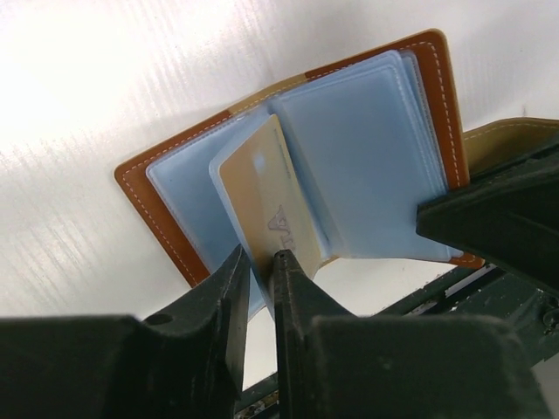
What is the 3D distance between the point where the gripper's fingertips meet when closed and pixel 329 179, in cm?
4.6

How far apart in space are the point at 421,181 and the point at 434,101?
32 millimetres

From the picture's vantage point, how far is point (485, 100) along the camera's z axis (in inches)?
8.08

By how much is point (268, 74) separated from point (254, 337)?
145 mm

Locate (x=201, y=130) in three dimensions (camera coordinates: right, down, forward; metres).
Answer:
(-0.036, -0.038, 0.154)

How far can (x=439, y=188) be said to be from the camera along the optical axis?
0.453 feet

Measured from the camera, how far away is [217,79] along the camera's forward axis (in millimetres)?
152

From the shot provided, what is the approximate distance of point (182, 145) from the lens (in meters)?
0.15

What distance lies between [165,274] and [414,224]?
12.3cm

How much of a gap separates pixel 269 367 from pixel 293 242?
0.328 ft

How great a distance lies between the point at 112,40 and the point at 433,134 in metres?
0.13

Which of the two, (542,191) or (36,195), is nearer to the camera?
(542,191)

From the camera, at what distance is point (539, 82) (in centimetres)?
21.5

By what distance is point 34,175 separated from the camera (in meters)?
0.14

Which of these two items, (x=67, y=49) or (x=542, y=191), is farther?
(x=67, y=49)

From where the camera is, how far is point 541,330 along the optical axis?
301 mm

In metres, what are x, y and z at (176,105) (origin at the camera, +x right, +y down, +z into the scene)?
(-0.046, -0.048, 0.150)

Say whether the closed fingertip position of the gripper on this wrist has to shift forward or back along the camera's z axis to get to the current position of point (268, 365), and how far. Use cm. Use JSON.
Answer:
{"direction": "forward", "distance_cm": 6.4}

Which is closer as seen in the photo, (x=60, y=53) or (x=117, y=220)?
(x=60, y=53)

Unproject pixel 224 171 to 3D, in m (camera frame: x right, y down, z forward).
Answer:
(-0.020, -0.015, 0.119)

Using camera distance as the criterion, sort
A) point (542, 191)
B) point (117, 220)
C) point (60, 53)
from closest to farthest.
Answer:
point (542, 191)
point (60, 53)
point (117, 220)

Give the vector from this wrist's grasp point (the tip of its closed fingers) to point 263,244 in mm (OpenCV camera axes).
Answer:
(-1, -6, -13)

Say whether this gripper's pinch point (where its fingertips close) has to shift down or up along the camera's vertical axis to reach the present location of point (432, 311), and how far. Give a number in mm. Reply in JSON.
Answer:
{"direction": "down", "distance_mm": 54}

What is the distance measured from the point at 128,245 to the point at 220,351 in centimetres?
10.9

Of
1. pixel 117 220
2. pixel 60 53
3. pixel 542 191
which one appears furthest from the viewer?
pixel 117 220

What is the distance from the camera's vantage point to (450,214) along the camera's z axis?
0.14 metres

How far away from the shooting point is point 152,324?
0.07 metres
